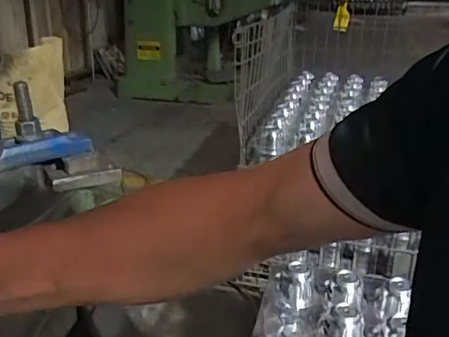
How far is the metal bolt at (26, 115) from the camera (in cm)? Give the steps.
Edge pixels: (22, 81), (30, 141)
True size ~ 8.4 cm
Size in pixels = sqrt((30 - 22)**2 + (141 - 81)**2) = 61 px
Focal length ~ 510 px
Distance = focal length * true size / size in pixels = 510 * 8.4 / 61 = 70.2 cm
